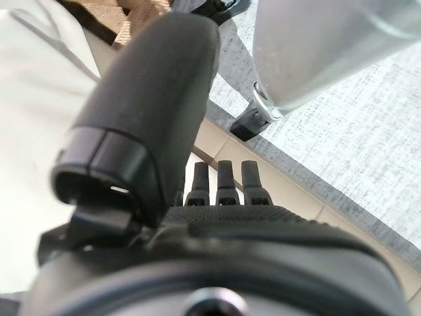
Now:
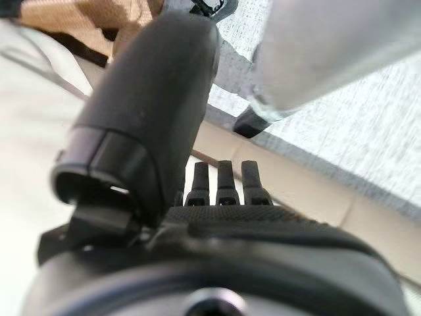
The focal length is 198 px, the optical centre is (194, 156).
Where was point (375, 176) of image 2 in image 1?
[352, 191]
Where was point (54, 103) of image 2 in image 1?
[56, 71]
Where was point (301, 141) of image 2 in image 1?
[289, 148]
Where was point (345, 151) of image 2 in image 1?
[327, 163]
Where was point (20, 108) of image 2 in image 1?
[23, 71]
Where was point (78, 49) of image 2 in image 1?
[88, 22]
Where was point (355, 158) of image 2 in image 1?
[336, 172]
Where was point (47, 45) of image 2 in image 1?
[57, 12]
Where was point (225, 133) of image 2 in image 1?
[217, 128]
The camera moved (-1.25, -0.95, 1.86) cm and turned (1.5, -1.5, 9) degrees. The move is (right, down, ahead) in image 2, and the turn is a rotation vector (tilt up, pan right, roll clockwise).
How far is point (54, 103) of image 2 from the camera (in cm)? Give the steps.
Same point in image 1: (56, 71)
Lens distortion: small
With the camera's turn undone = (56, 71) rotated by (-1.5, 1.5, -9) degrees = (54, 100)
Disparity in y = 100 - 103 = -3 px, too small to triangulate
Depth ≈ 32.9 cm
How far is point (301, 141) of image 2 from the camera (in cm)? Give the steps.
Same point in image 1: (289, 148)
Lens distortion: small
With the camera's turn undone = (289, 148) rotated by (-1.5, 1.5, -9) degrees = (293, 138)
Disparity in x = 293 - 301 = -8 px, too small to triangulate
Depth ≈ 55.1 cm
